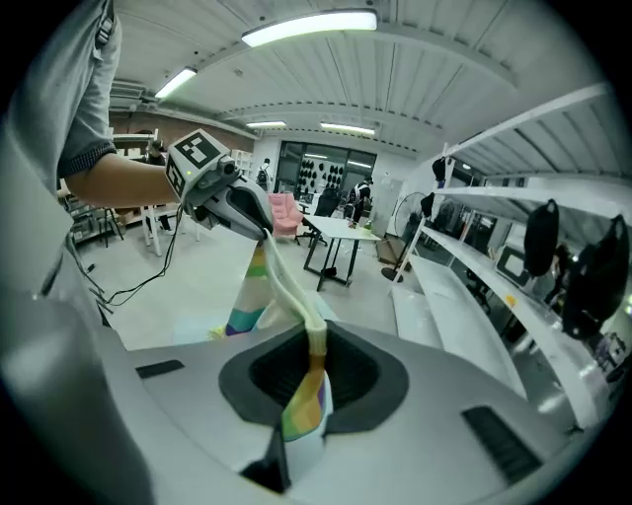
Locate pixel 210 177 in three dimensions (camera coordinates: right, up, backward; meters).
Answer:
(-0.156, 0.106, -0.181)

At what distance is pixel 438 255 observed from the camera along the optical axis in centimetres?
344.4

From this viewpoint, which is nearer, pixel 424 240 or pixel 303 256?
pixel 303 256

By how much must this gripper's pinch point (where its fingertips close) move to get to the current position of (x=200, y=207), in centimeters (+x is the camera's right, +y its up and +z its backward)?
(-17.7, 11.9, -9.3)

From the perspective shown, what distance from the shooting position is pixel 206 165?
0.542 ft

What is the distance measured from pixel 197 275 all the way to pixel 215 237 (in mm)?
1150

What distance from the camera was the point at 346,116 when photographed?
8.916ft

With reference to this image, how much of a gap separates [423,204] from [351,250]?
1.857m

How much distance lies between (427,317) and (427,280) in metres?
0.588

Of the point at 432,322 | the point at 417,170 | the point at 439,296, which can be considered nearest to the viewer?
the point at 439,296

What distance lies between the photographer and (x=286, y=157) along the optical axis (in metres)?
4.947

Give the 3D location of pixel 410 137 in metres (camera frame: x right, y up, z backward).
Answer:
(2.287, 2.724, -2.802)

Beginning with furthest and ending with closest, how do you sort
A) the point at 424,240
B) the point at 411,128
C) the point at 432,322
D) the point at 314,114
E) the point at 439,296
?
the point at 424,240 → the point at 314,114 → the point at 411,128 → the point at 432,322 → the point at 439,296

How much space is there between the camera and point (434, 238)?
111.3cm

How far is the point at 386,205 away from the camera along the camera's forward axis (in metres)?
4.119

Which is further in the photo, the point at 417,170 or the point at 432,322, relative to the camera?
the point at 417,170

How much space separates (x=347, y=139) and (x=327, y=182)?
5.201 feet

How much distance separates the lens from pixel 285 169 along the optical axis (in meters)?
5.128

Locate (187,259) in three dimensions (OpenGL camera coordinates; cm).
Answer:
(-180.1, -15.7, -169.3)

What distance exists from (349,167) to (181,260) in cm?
503.2

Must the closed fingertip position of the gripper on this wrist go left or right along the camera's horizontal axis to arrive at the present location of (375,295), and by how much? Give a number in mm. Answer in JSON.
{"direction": "right", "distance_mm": 789}

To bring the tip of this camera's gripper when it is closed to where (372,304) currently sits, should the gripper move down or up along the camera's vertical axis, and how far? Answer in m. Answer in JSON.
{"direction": "down", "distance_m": 0.622}

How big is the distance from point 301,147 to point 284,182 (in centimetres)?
143.1

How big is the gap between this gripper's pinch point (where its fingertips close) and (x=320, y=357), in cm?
3.0

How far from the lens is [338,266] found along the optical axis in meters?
2.375

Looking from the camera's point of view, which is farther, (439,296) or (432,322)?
(432,322)

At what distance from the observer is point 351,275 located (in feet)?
6.019
